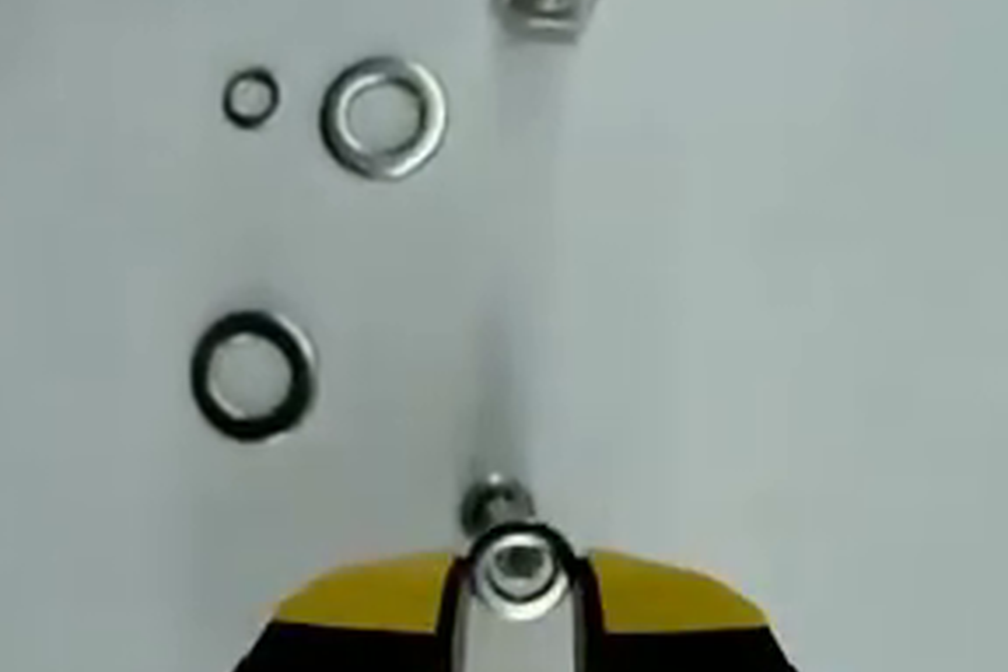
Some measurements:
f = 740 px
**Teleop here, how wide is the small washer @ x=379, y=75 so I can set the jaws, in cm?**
3.5 centimetres.

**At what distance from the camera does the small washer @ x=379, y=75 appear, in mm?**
212 millimetres.

